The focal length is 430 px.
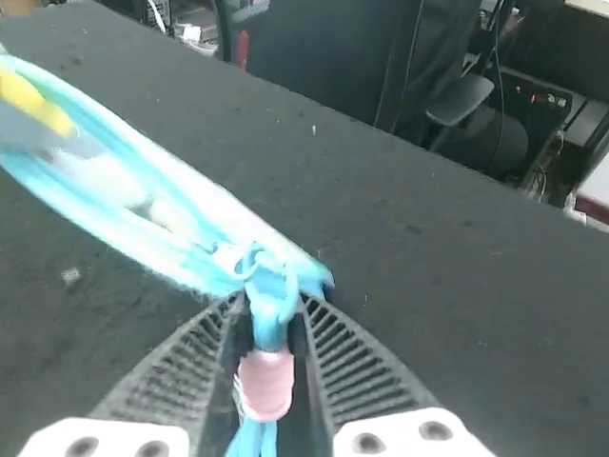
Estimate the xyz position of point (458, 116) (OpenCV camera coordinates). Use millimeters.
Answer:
(261, -178, 709)

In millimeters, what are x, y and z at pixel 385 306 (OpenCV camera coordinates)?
(63, 59, 312)

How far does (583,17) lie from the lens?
113.0cm

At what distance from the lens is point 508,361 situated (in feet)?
0.963

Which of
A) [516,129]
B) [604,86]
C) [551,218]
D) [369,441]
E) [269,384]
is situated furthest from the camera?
[604,86]

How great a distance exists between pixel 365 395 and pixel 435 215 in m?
0.314

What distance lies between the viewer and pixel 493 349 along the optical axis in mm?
298

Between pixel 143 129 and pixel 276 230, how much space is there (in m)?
0.180

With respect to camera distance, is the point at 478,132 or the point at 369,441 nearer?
the point at 369,441

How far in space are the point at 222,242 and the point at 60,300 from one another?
0.189 metres

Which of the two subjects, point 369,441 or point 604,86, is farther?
point 604,86

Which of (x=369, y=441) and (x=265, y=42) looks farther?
(x=265, y=42)

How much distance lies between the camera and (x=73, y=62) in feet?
1.603

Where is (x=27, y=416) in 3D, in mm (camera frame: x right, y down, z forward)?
(-149, 105, 235)

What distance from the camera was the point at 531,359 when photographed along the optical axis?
0.296 meters

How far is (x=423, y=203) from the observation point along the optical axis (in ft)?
1.280

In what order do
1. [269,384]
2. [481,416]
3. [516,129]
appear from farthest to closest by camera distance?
[516,129] → [481,416] → [269,384]

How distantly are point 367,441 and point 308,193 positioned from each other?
1.025 feet

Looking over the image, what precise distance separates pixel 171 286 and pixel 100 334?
0.053 metres

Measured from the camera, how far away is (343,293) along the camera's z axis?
0.315m

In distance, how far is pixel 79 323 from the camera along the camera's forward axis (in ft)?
0.901

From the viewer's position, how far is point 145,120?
1.406 ft

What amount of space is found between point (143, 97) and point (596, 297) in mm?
456
